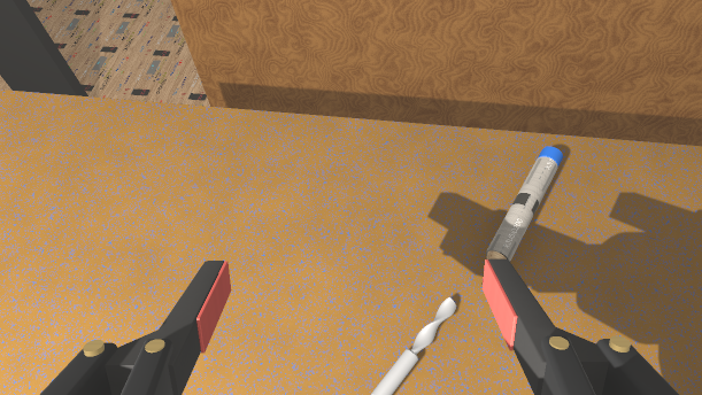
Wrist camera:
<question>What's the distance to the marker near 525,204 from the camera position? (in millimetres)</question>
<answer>Around 302 mm.</answer>
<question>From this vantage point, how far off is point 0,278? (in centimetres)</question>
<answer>About 30.4 cm from the camera.</answer>
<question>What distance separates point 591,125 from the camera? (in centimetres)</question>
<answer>Point 591,125 sits about 80.2 cm away.</answer>
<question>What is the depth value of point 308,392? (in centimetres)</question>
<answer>Estimated at 25.9 cm.</answer>
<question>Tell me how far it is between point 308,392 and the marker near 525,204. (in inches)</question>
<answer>Approximately 6.6 in.</answer>
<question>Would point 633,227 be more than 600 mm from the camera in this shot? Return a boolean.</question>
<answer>False</answer>
